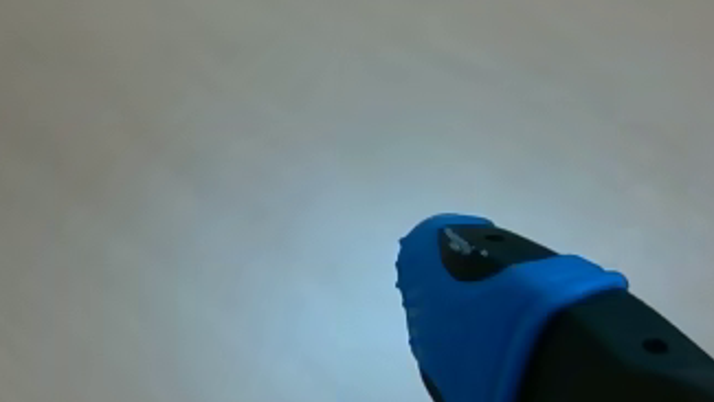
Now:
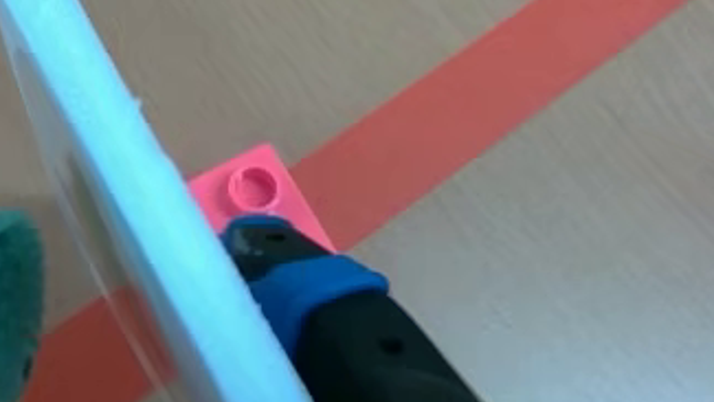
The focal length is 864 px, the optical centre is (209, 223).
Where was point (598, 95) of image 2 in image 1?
out of view
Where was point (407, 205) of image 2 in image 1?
out of view
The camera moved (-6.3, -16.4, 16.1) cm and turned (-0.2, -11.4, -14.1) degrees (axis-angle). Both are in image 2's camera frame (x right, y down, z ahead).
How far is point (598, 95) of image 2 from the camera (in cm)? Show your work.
Match in image 1: out of view, so can't triangulate
Depth by eye ≈ 17.7 cm
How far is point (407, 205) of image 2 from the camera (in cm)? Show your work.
Match in image 1: out of view, so can't triangulate
Depth by eye ≈ 16.9 cm
